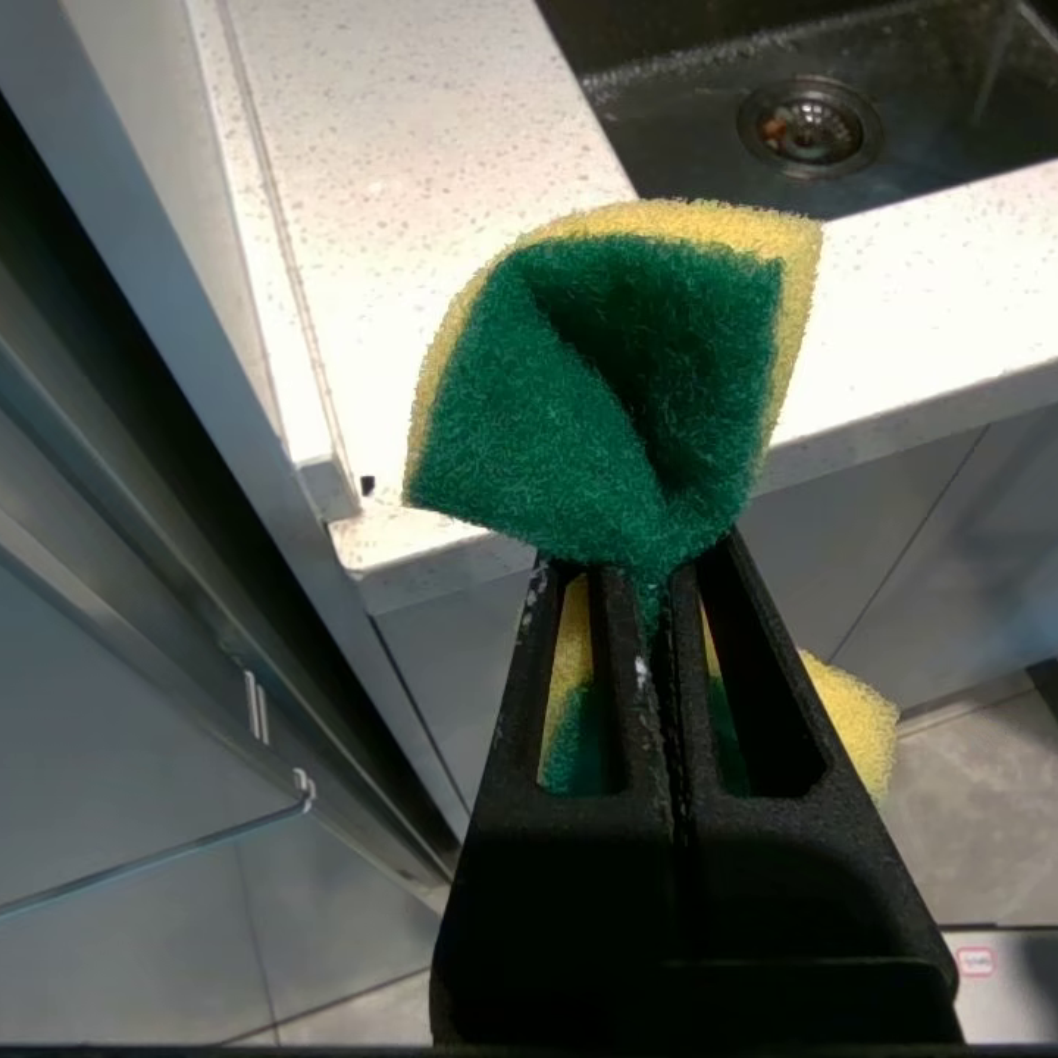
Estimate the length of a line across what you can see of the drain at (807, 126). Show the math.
Real size: about 11.7 cm
Edges: (739, 126), (882, 126)
Size in pixels = 882 - 739 = 143 px
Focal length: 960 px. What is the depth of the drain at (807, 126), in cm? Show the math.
Distance = focal length * real size / size in pixels = 960 * 11.7 / 143 = 78.5 cm
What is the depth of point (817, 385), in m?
0.372
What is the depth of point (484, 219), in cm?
41.2
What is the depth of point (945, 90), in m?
0.797
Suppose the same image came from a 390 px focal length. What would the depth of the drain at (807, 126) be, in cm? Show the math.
Distance = focal length * real size / size in pixels = 390 * 11.7 / 143 = 31.9 cm
